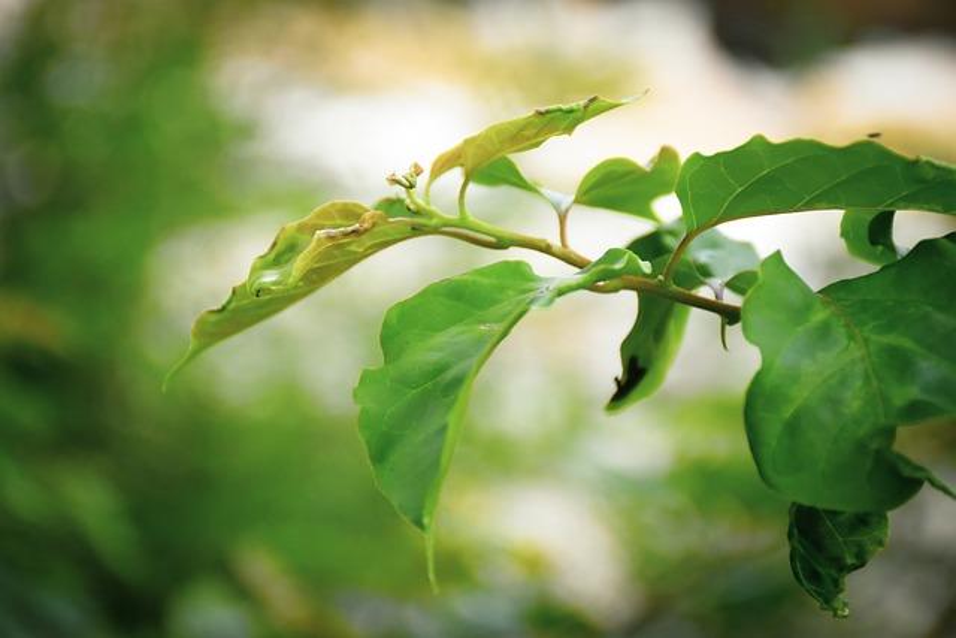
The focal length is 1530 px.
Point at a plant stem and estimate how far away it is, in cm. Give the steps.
Location: (559, 253)
Edge pixels: (392, 220), (738, 310)
Span in the image = √((738 − 392)² + (310 − 220)²) = 358 px
Real span ≈ 9.3 cm
Depth = focal length × real span / span in the image = 1530 × 9.3 / 358 = 39.7 cm
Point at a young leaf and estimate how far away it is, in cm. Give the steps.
Location: (448, 368)
Edge pixels: (374, 469), (619, 248)
Span in the image = √((619 − 374)² + (469 − 248)²) = 330 px
Real span ≈ 7.9 cm
Depth = focal length × real span / span in the image = 1530 × 7.9 / 330 = 36.6 cm
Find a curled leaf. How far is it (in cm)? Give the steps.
Location: (299, 266)
Edge pixels: (168, 377), (395, 203)
Span in the image = √((395 − 168)² + (377 − 203)²) = 286 px
Real span ≈ 7.4 cm
Depth = focal length × real span / span in the image = 1530 × 7.4 / 286 = 39.6 cm
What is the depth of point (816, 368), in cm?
34.7
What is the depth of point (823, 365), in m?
0.347
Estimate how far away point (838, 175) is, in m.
0.362
